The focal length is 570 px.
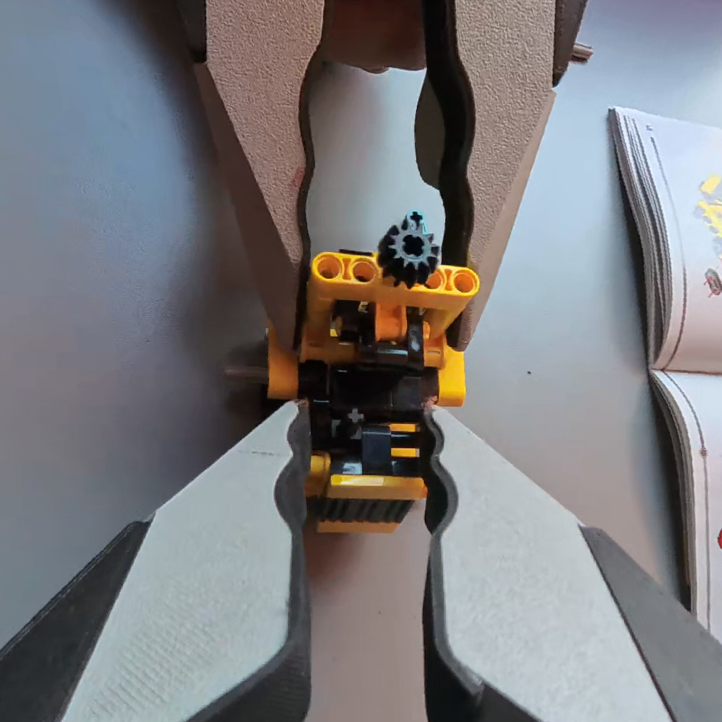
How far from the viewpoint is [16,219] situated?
0.617 feet

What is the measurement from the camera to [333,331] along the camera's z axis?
152 mm

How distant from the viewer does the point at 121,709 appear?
0.059 meters

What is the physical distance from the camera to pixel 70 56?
21.4cm

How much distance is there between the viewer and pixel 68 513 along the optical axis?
0.520 ft

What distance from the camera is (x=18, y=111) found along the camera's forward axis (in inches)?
7.96
